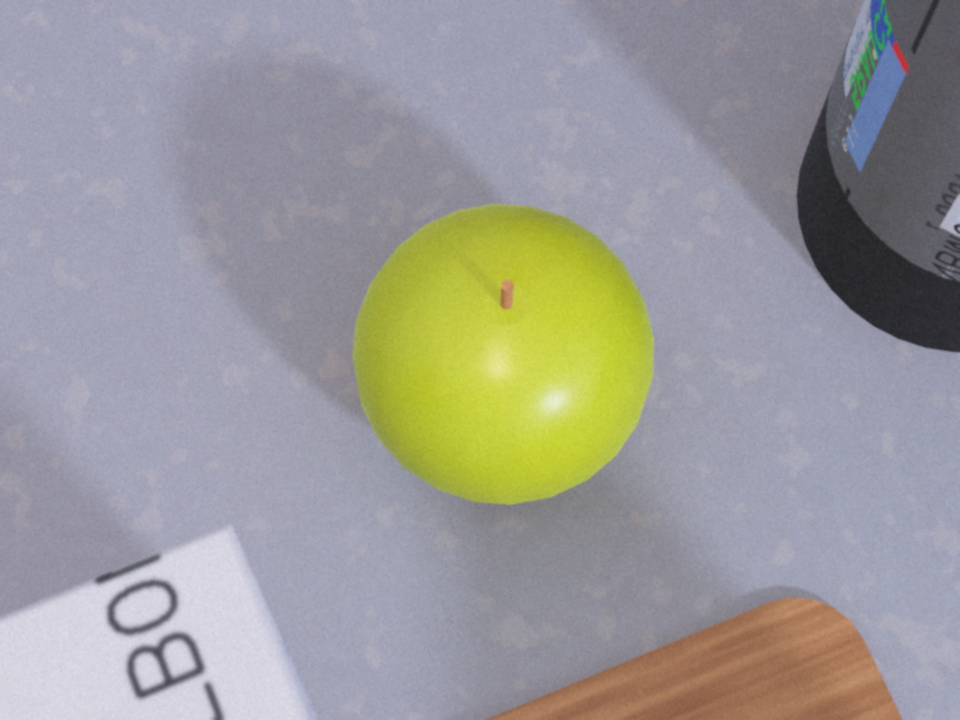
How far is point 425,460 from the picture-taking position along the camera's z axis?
1.313 feet

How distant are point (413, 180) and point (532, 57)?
4.5cm

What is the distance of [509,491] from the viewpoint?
40.2cm

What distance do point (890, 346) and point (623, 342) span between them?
87 millimetres

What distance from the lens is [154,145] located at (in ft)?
1.532

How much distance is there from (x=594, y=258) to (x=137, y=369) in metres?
0.117

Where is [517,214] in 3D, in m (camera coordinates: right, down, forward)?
(0.008, -0.031, 0.405)

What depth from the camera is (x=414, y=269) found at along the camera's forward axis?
1.305 feet

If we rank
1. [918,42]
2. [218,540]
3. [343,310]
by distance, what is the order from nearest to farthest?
[218,540]
[918,42]
[343,310]

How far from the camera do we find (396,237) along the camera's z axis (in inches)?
18.08

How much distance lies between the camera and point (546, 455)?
39.4 cm

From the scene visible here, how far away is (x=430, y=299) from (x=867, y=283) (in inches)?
4.31

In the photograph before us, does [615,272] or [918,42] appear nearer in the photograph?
[918,42]

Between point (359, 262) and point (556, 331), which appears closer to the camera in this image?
point (556, 331)

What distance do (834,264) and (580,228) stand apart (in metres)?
0.071

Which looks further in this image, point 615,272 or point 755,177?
point 755,177

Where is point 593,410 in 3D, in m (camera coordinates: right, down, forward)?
(0.023, 0.010, 0.393)

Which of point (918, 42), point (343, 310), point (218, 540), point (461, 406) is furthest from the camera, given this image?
point (343, 310)

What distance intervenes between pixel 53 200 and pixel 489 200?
0.348 ft

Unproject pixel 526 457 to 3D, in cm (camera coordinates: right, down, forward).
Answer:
(1.0, 2.0, 39.3)

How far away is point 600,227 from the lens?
0.461 meters

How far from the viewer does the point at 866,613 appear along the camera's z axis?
430mm

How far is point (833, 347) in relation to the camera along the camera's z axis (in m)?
0.451
